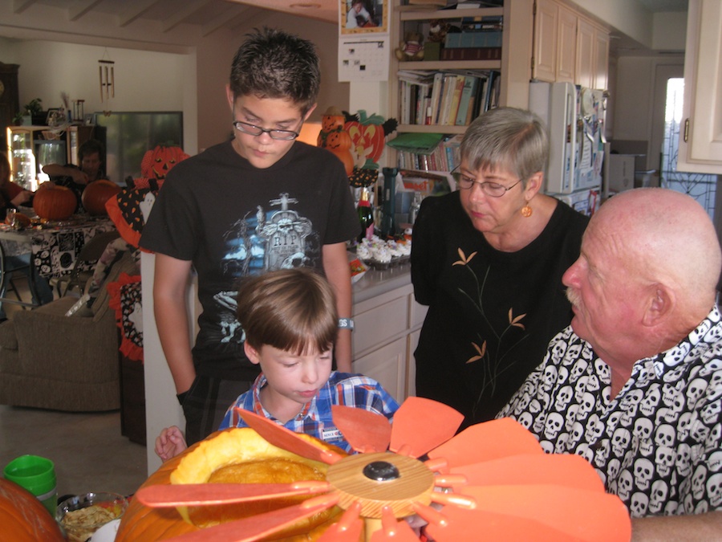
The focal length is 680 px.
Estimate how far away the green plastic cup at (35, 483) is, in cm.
109.6
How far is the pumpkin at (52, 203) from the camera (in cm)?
533.2
